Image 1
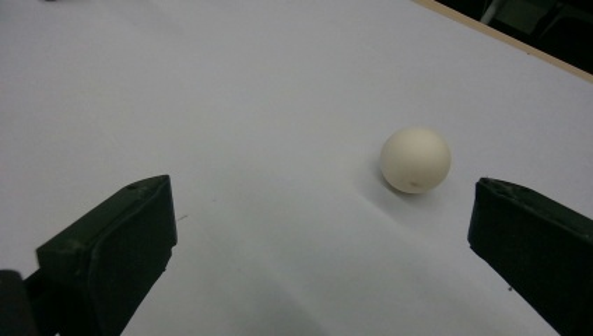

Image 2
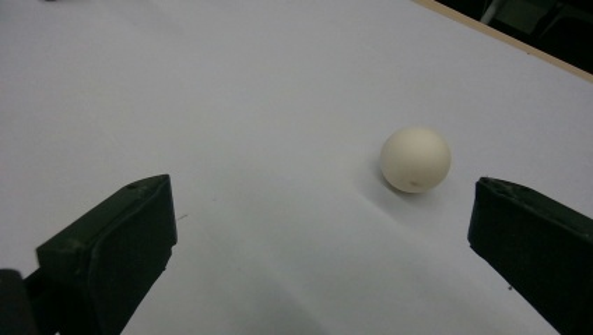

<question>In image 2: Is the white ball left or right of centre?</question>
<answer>Right.</answer>
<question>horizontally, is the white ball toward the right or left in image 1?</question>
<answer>Right.</answer>
